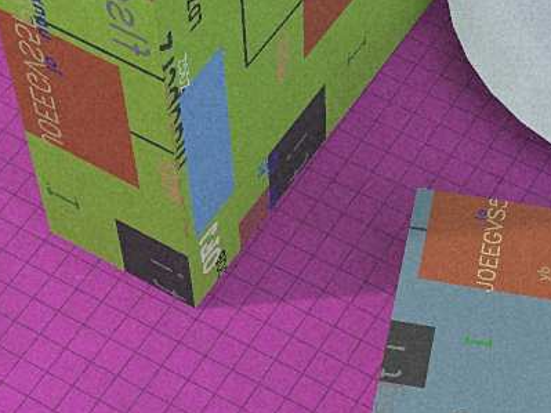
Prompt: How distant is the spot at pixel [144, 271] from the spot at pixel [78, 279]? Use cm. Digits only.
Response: 2.4

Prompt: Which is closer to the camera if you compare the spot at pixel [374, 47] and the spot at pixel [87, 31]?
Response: spot at pixel [87, 31]

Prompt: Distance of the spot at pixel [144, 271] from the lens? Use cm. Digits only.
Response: 53.4

